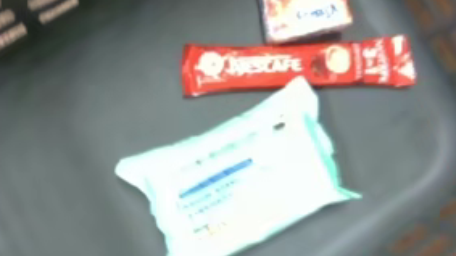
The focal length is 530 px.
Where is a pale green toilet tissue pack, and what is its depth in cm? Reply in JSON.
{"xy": [242, 179], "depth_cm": 31.6}
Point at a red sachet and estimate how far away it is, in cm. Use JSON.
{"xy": [371, 63], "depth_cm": 34.8}
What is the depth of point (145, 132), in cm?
33.7
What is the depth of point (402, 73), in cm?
35.0
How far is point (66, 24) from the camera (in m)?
0.336
